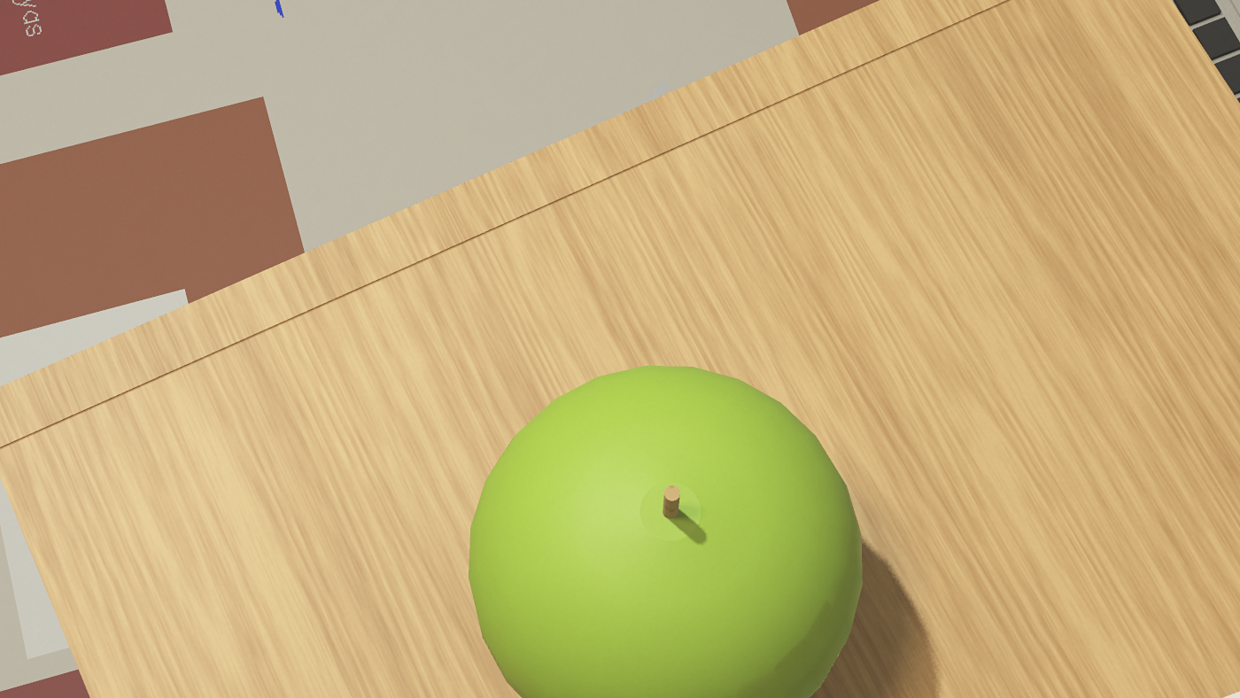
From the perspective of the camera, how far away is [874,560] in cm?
40.8

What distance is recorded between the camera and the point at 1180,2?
96.5 centimetres

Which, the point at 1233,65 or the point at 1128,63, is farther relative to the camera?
the point at 1233,65

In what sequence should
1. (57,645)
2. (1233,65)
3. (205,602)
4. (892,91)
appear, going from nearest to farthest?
(205,602) < (892,91) < (57,645) < (1233,65)

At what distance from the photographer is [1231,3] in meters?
0.969

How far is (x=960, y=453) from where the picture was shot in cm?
41.5

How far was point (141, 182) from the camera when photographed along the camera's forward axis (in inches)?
37.35

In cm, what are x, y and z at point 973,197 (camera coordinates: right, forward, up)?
(7.1, 43.4, 3.1)

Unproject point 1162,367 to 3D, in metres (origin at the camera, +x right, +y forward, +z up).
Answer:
(0.106, 0.422, -0.004)

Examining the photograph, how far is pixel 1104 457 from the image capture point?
415mm

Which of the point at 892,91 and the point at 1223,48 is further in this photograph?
the point at 1223,48

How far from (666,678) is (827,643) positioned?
30 mm

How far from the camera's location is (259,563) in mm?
407

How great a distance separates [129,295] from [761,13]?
1.014 ft

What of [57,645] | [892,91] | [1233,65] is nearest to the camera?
[892,91]

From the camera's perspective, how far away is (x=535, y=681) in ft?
1.168

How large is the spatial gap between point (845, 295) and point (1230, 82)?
0.580 m

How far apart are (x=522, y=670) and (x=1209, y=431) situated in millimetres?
148

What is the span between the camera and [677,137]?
0.438 meters

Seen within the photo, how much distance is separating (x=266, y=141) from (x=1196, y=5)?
0.420 meters

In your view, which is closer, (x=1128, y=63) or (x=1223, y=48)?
(x=1128, y=63)

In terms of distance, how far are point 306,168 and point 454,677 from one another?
580 mm

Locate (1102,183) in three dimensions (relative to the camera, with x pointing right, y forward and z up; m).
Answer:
(0.097, 0.435, 0.033)
